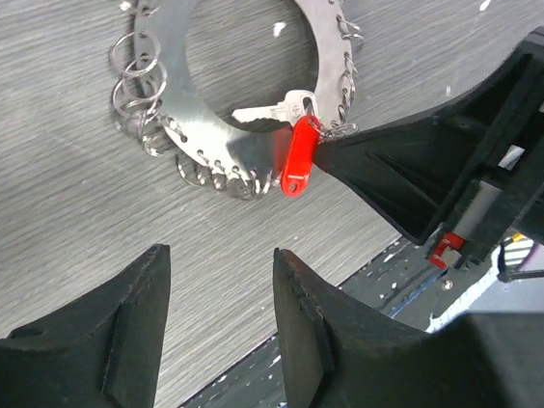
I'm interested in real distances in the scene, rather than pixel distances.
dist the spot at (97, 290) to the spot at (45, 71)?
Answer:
That's roughly 0.134 metres.
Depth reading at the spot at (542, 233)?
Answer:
Approximately 0.184 metres.
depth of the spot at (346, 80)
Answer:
0.286 metres, roughly.
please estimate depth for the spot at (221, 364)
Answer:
Somewhere near 0.274 metres.
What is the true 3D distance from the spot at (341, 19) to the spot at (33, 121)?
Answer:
0.202 metres
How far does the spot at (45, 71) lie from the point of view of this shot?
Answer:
Depth: 0.181 metres.
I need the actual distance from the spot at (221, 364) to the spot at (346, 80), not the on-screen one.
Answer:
My estimate is 0.207 metres.
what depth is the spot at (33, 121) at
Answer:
Estimated at 0.181 metres.
